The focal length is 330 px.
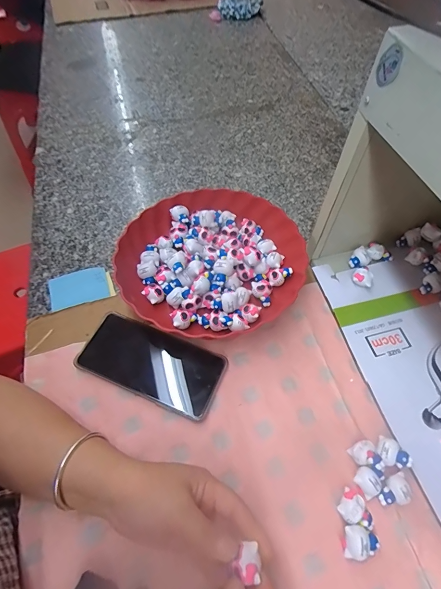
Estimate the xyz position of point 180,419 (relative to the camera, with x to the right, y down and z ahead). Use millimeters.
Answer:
(-43, 137, 364)

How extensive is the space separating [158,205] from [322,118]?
414mm

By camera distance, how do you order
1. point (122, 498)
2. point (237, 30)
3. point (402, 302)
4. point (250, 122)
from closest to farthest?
point (122, 498) < point (402, 302) < point (250, 122) < point (237, 30)

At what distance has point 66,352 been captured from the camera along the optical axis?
1.301 ft

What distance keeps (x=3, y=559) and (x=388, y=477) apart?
34.0 cm

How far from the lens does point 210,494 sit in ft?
0.92

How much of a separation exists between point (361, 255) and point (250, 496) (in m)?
0.32

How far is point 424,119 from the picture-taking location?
0.22 meters

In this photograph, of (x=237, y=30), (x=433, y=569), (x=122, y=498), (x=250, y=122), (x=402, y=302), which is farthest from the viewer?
(x=237, y=30)

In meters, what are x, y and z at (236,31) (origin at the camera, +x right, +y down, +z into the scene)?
(0.043, -0.685, 0.836)

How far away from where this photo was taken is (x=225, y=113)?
0.66m

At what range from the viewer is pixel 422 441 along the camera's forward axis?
33.7 cm

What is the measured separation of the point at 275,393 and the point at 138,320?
0.626ft

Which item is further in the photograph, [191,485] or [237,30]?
[237,30]

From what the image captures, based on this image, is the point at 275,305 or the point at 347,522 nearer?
the point at 347,522

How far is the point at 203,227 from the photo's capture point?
464mm

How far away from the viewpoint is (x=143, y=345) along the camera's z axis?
40.7cm

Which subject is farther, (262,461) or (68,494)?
(262,461)

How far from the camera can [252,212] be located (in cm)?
48.4

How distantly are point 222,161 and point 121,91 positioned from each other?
28.4 centimetres

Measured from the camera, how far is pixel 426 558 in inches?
11.79

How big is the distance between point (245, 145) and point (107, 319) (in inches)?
16.33

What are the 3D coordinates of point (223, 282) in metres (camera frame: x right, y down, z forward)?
(0.005, -0.015, 0.414)
